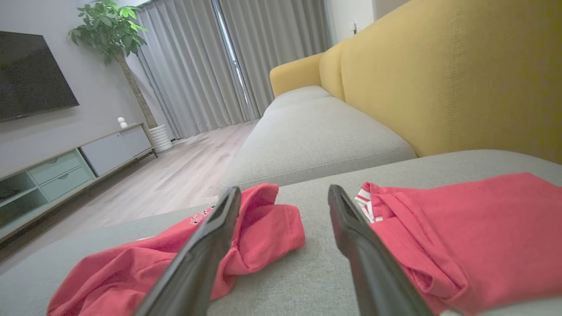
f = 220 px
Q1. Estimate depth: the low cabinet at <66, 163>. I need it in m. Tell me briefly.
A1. Roughly 1.78 m.

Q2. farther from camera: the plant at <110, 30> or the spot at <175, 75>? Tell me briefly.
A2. I think the spot at <175, 75>.

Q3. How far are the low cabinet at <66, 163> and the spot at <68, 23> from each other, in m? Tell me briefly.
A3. It comes to 1.81 m.

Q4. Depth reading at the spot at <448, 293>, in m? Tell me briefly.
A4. 0.14 m or so.

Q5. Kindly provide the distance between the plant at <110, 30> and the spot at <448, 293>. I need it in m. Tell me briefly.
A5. Roughly 3.68 m in a straight line.

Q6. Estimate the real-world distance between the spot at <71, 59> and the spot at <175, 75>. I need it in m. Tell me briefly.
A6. 1.34 m or so.

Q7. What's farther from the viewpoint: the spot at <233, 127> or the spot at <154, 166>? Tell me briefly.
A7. Farther: the spot at <233, 127>

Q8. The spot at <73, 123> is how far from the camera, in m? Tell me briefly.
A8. 2.22 m.

